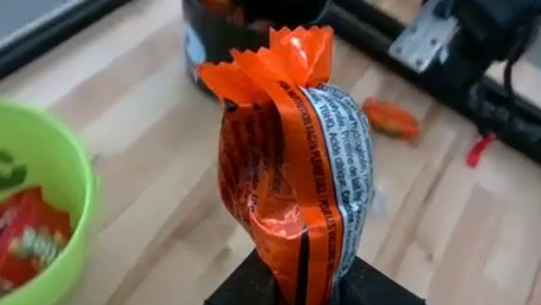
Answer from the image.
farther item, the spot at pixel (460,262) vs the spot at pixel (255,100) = spot at pixel (460,262)
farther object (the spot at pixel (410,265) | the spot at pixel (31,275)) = spot at pixel (410,265)
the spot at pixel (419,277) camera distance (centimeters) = 41.8
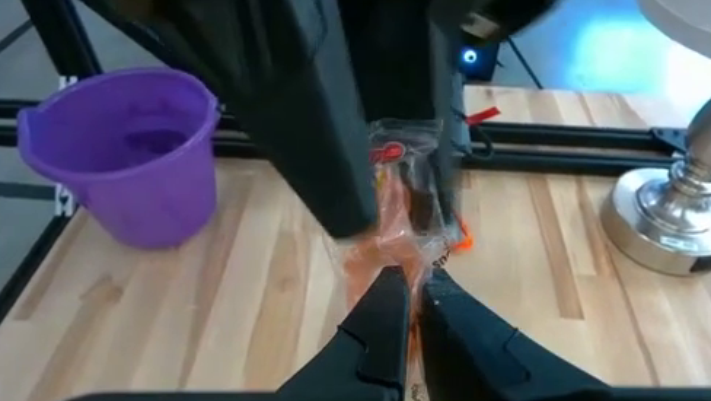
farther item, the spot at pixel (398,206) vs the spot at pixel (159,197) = spot at pixel (159,197)
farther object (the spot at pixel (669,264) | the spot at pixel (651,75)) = spot at pixel (651,75)
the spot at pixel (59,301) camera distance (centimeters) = 45.6
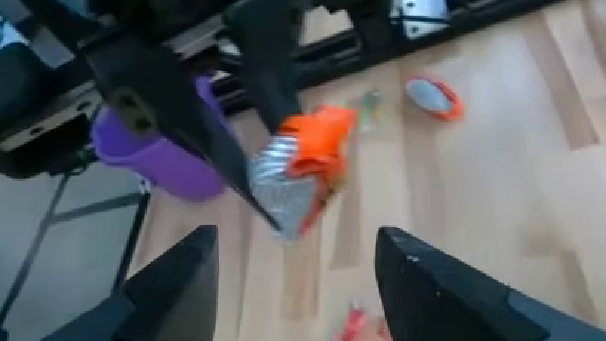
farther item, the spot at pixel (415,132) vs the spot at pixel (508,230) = spot at pixel (415,132)
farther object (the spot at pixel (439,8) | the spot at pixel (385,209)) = spot at pixel (439,8)
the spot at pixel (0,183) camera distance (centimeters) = 296.0
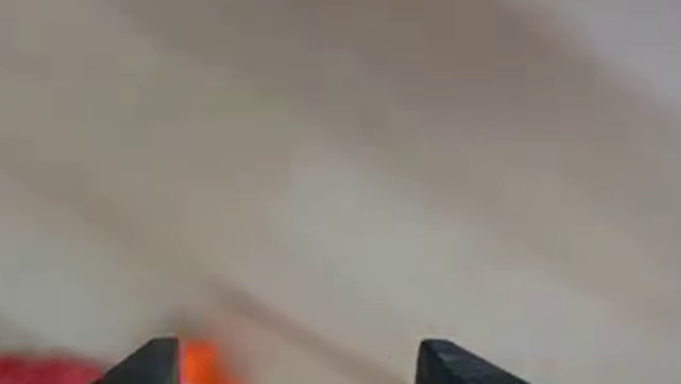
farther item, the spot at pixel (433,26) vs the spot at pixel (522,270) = spot at pixel (522,270)
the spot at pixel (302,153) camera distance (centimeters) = 16.0
